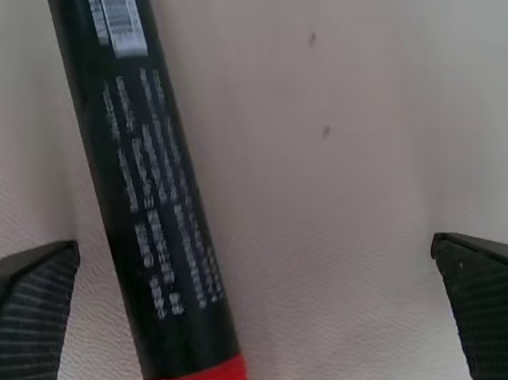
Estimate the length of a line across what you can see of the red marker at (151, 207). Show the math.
True size ≈ 1.7 cm
Edge pixels: (103, 220), (199, 196)
Size in the image = √((199 − 103)² + (220 − 196)²) = 99 px
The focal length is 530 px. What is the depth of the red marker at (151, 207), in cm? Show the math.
Distance from the camera = focal length × true size ÷ size in the image = 530 × 1.7 ÷ 99 = 9.1 cm
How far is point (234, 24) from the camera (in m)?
0.102
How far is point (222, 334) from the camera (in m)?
0.091
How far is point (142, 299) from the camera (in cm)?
8.8
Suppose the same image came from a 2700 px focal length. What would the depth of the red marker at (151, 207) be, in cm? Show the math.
Distance from the camera = focal length × true size ÷ size in the image = 2700 × 1.7 ÷ 99 = 46.4 cm
